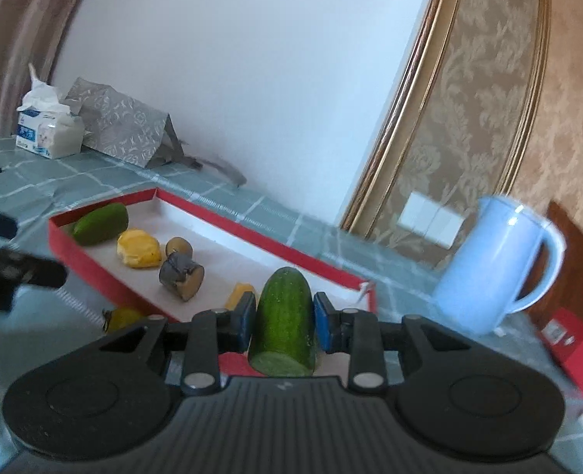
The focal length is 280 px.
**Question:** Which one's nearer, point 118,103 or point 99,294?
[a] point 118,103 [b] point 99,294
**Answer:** b

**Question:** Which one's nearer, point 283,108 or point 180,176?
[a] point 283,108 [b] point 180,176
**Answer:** b

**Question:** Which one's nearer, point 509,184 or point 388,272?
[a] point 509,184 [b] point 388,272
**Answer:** b

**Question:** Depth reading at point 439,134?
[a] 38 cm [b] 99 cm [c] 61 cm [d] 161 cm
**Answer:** c

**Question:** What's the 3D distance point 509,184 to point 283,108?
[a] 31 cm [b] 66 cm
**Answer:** b

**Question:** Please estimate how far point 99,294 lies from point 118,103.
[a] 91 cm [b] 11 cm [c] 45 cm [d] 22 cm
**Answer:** c

